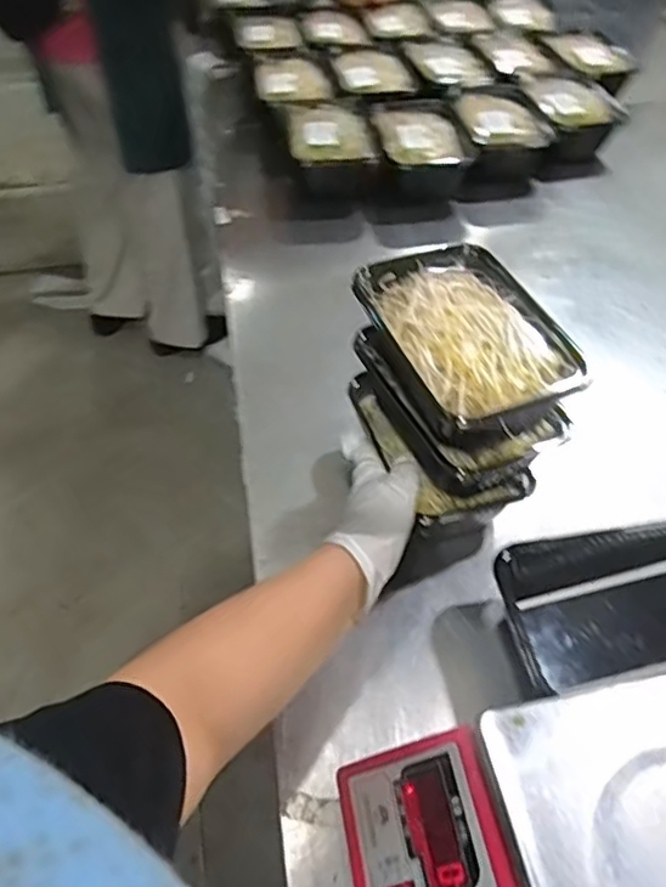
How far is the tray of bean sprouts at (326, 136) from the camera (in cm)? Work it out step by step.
Edge pixels: (287, 136), (371, 136)
True size: about 11.8 cm
Apparent size = 371 - 287 = 84 px
Focal length: about 690 px
Distance from the camera = focal length * true size / apparent size = 690 * 11.8 / 84 = 96.9 cm
